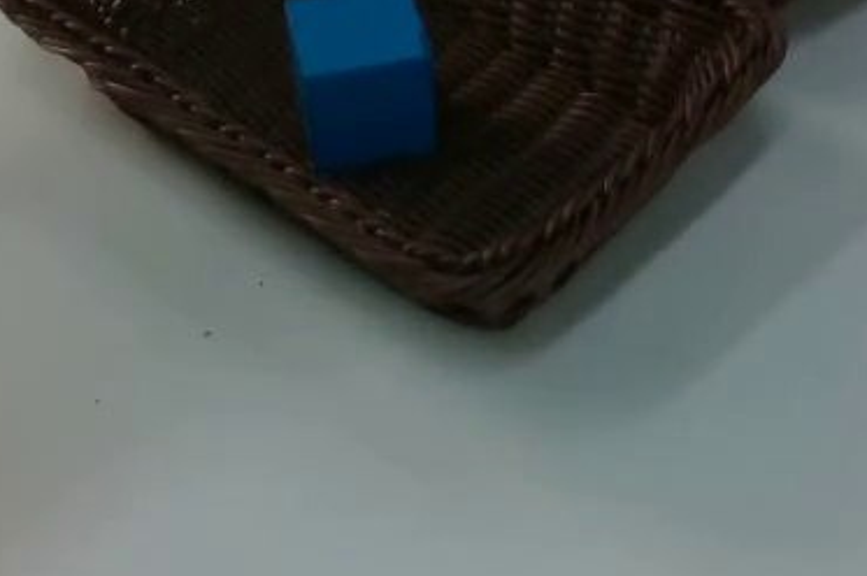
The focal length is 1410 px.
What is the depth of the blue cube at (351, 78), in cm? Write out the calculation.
Actual size ≈ 5.1 cm
Opposite edges: (300, 87), (433, 64)
Size in the image = √((433 - 300)² + (87 - 64)²) = 135 px
Distance from the camera = focal length × actual size / size in the image = 1410 × 5.1 / 135 = 53.3 cm
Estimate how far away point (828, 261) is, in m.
0.540
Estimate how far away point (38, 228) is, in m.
0.569
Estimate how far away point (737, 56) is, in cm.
51.3
